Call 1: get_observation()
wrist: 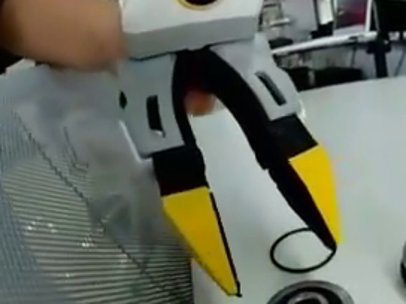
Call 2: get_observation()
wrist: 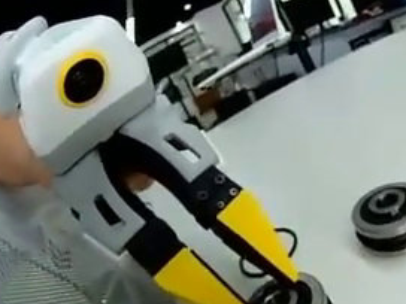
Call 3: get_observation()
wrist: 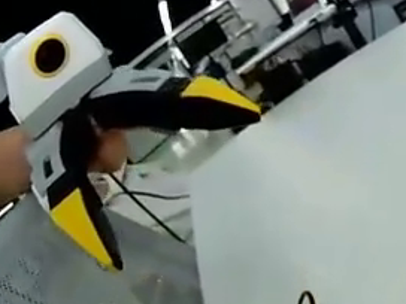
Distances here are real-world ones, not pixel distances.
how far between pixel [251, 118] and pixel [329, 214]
Around 4.3 inches.
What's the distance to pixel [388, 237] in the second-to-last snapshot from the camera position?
Around 4.8 inches.
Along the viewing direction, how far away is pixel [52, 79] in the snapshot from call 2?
Around 5.2 inches.
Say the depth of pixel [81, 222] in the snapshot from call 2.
Around 5.9 inches.
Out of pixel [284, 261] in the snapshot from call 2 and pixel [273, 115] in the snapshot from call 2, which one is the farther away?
Pixel [273, 115] in the snapshot from call 2.
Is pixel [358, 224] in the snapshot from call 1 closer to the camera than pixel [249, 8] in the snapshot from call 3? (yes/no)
Yes.
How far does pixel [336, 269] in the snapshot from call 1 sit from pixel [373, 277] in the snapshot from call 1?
Around 0.9 inches.
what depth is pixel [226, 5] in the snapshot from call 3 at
Around 183.4 inches.
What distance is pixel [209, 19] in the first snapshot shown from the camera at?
Around 6.1 inches.
